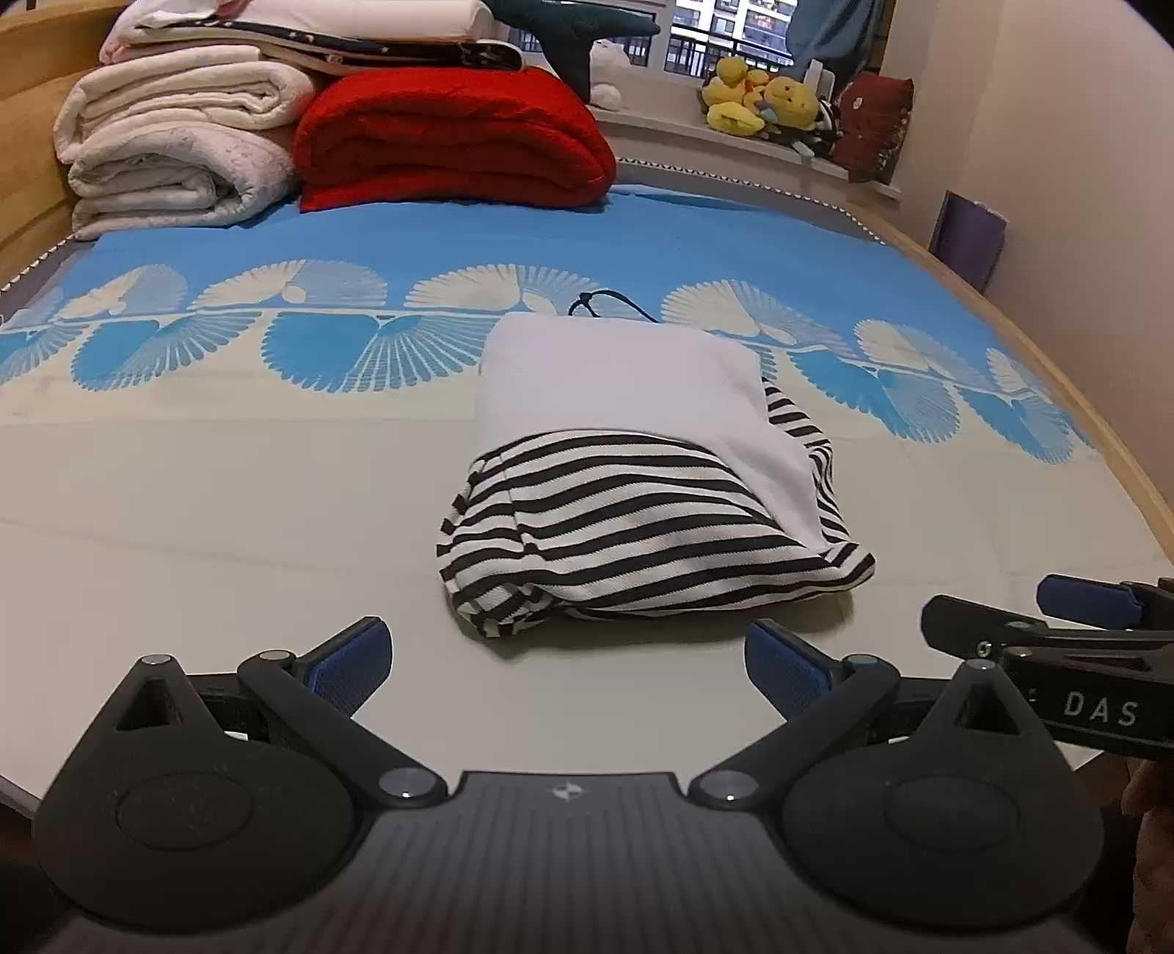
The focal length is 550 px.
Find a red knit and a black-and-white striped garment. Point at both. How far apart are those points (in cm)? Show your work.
Red knit: at (409, 130), depth ~ 73.3 cm
Black-and-white striped garment: at (596, 525), depth ~ 29.5 cm
Difference in the image plane ~ 68.7 cm
Depth difference = 73.3 - 29.5 = 43.8 cm
Distance = sqrt(difference in the image plane**2 + depth difference**2) = sqrt(68.7**2 + 43.8**2) = 81.5 cm
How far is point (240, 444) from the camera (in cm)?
39.1
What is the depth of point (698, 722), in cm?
28.4
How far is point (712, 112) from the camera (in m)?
1.20
